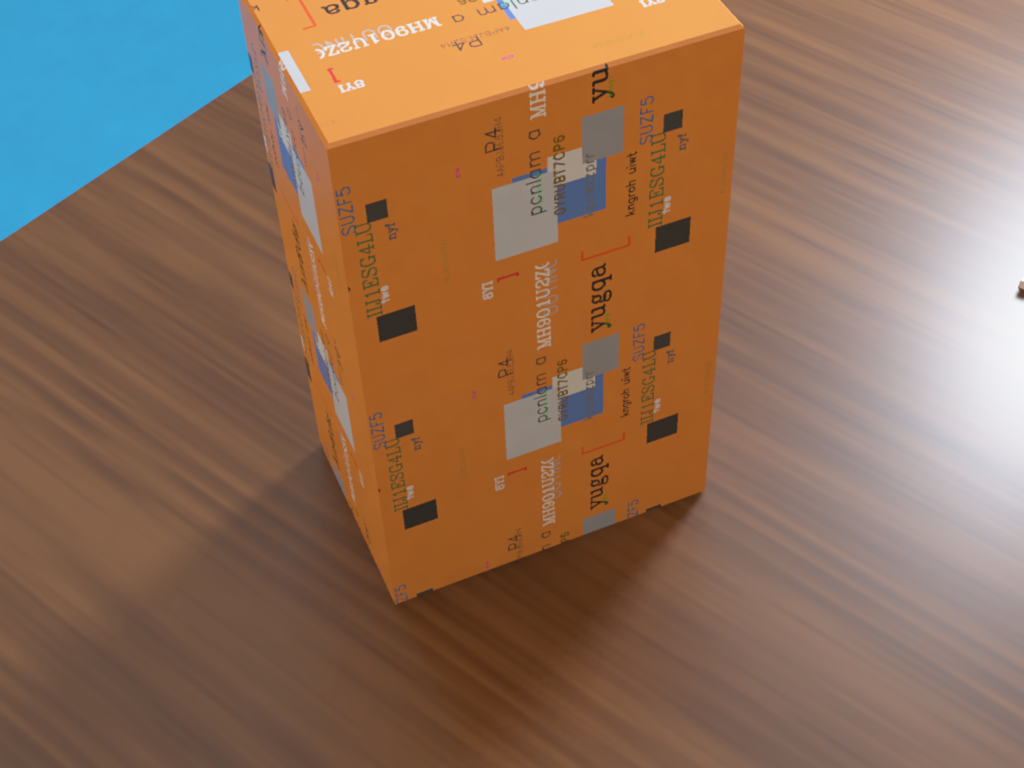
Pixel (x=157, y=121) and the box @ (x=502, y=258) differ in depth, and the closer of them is the box @ (x=502, y=258).
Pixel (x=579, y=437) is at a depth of 0.416 meters.
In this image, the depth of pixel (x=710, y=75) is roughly 0.347 meters.
